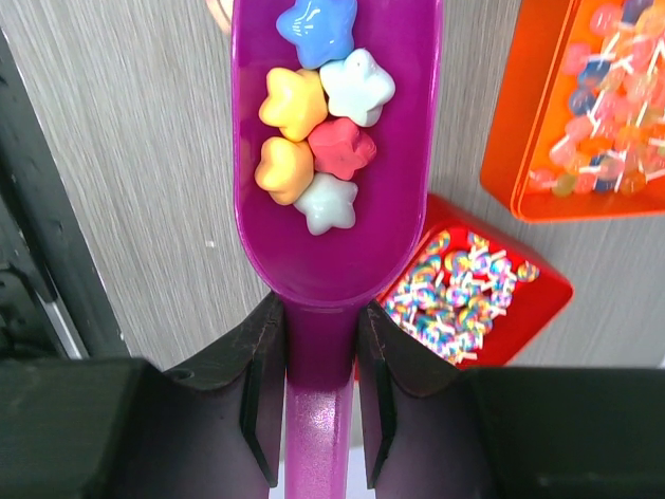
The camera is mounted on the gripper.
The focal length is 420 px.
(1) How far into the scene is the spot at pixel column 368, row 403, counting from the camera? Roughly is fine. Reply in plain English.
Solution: The spot at pixel column 368, row 403 sits 9 cm from the camera.
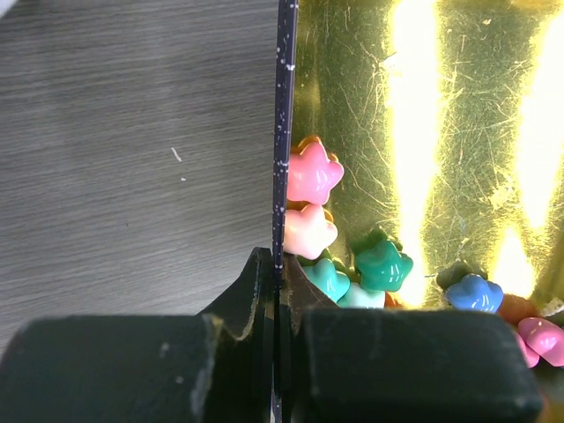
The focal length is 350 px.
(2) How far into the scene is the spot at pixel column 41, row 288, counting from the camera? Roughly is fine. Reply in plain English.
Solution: The spot at pixel column 41, row 288 sits 23 cm from the camera.
